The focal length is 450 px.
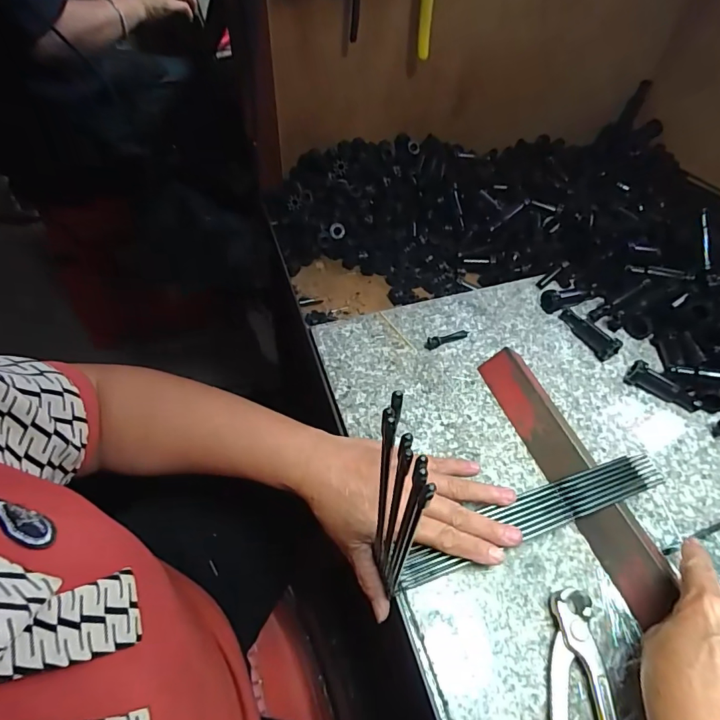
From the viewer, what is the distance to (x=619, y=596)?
0.339 metres

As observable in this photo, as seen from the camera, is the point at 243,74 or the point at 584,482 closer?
the point at 584,482

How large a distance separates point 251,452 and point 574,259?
42.7 centimetres

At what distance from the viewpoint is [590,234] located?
1.716 ft

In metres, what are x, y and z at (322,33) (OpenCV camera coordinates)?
(-0.041, -0.357, 0.495)

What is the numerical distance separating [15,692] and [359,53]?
0.609m

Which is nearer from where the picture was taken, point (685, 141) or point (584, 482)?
point (584, 482)

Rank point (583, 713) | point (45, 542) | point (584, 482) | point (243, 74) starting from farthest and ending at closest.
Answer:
point (243, 74) > point (584, 482) > point (583, 713) > point (45, 542)

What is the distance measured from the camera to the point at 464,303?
50.6cm

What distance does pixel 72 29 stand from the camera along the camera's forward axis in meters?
0.858

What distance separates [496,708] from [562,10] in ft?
2.504

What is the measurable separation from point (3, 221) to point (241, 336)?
1.203 metres

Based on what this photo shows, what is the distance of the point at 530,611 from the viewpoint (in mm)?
328

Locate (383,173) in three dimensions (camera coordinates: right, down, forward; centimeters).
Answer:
(3.0, -24.4, 59.1)

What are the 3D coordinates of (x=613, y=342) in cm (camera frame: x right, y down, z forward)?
(25.5, -1.7, 45.4)

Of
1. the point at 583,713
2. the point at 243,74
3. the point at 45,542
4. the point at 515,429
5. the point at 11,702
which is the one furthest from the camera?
the point at 243,74

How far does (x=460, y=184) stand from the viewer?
589 mm

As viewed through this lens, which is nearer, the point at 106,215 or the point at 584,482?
the point at 584,482

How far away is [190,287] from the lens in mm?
1468

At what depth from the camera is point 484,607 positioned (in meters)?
0.329

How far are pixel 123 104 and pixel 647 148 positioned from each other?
98.0cm

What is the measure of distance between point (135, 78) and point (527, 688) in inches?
46.27

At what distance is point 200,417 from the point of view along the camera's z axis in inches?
14.15
